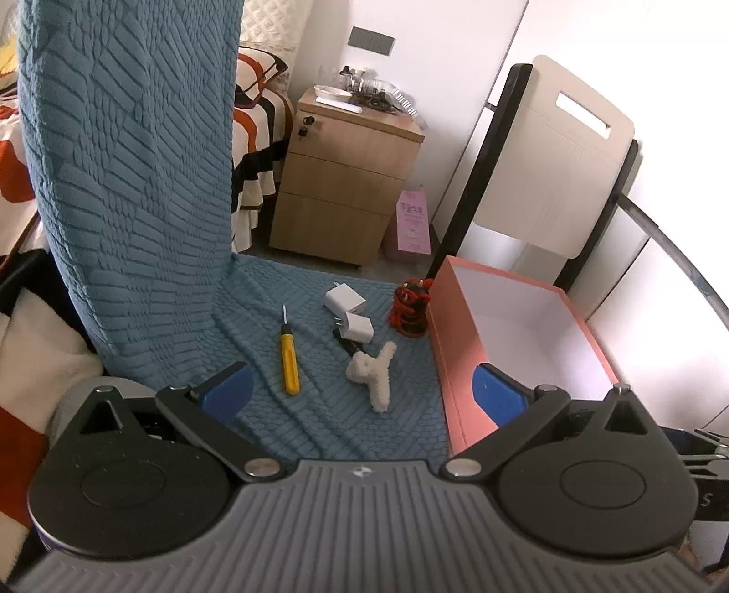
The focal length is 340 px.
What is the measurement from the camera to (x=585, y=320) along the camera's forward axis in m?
0.631

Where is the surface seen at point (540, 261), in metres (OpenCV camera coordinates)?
(0.479, -0.065, 0.846)

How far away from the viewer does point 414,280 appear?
56.0 centimetres

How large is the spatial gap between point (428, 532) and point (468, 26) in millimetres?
1569

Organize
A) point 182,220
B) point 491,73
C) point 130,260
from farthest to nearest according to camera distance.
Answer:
point 491,73 → point 182,220 → point 130,260

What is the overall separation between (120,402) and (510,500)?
0.098 meters

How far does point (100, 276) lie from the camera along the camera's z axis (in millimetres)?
202

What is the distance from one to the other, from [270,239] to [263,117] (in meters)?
0.476

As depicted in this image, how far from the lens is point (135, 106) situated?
0.204 m

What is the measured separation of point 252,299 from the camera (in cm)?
53.8

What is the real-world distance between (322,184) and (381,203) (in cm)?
21.2

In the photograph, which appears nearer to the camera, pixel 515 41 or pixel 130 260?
pixel 130 260

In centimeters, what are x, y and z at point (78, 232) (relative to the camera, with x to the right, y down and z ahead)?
(-19.3, -3.5, 16.9)

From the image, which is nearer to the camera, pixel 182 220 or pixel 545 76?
pixel 182 220

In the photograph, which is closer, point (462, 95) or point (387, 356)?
point (387, 356)

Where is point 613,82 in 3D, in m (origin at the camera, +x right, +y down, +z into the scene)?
(0.630, -0.512, 0.575)

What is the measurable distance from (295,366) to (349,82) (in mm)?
1014

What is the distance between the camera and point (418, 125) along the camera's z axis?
1.067 m

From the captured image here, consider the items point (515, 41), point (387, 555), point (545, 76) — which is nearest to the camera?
point (387, 555)

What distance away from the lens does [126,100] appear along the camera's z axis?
7.45 inches

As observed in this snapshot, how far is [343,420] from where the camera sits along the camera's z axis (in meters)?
0.423

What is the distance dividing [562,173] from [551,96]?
0.482 ft

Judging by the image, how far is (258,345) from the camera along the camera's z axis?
478 millimetres
